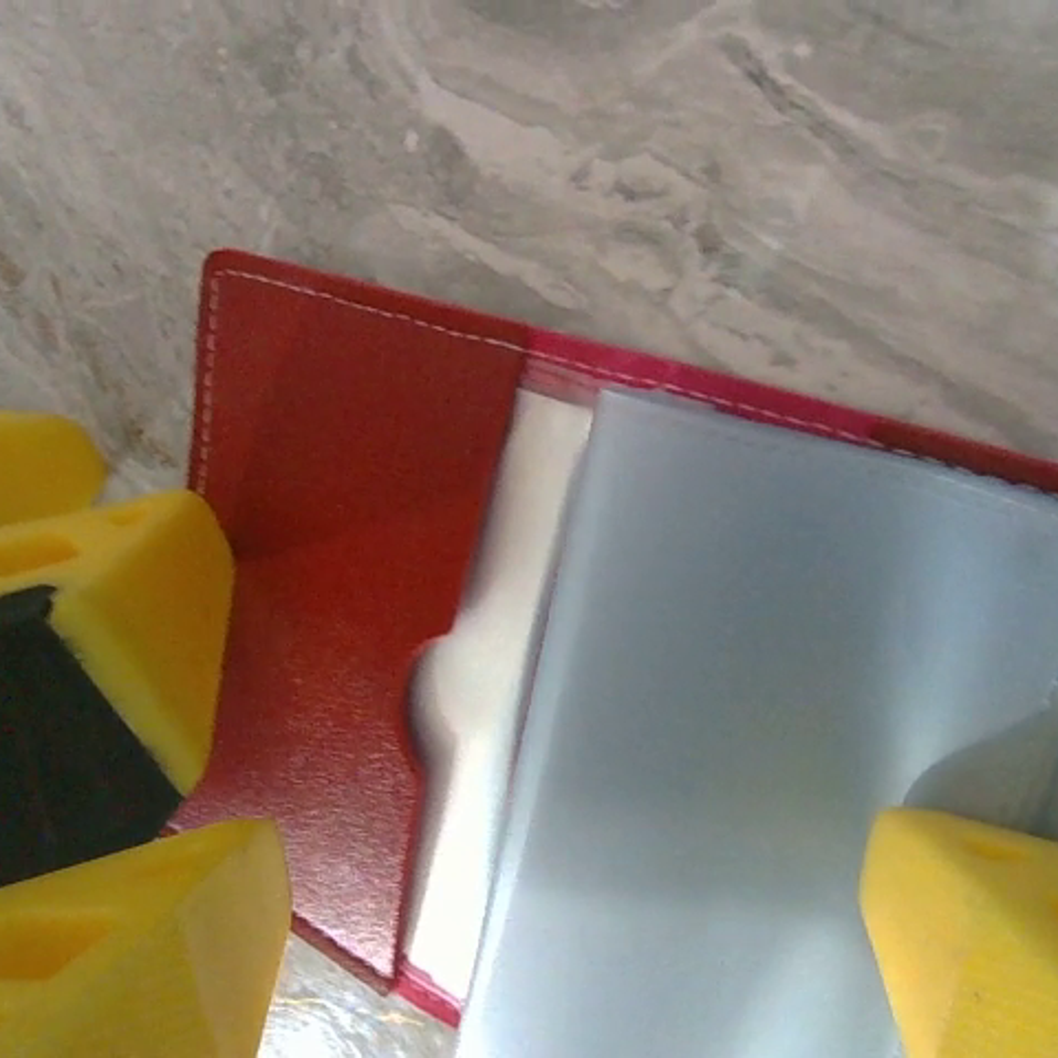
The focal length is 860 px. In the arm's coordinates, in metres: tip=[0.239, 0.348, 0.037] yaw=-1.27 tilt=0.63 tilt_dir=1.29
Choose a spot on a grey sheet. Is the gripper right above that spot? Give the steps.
Grey sheet: pixel (787, 664)
Going straight down, the gripper lands at: (642, 803)
Gap right in the picture ≈ 0.018 m
Gap up in the picture ≈ 0.021 m
Picture right, in the arm's axes = (cos(yaw), sin(yaw)) = (cos(-1.27), sin(-1.27)) = (0.296, -0.955)
Picture up, in the arm's axes = (-sin(yaw), cos(yaw)) = (0.955, 0.296)
Move = gap right × picture right + gap up × picture up = 0.018 × (0.296, -0.955) + 0.021 × (0.955, 0.296) = (0.025, -0.011) m
New position = tip + move = (0.239, 0.348) + (0.025, -0.011) = (0.264, 0.337) m
Distance to move = √(0.025² + (-0.011)²) = 0.027 m
Lined up (within 0.02 m)? 0.027 ≥ 0.02, so no
